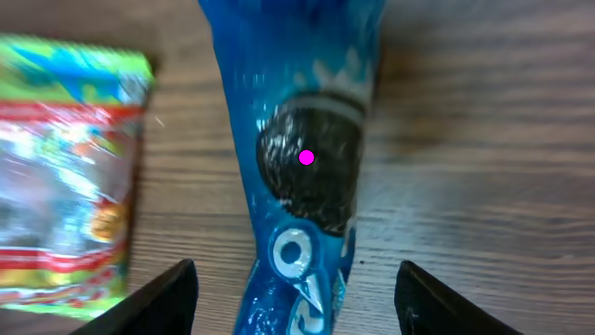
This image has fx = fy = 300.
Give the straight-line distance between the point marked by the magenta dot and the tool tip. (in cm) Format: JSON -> {"value_cm": 4}
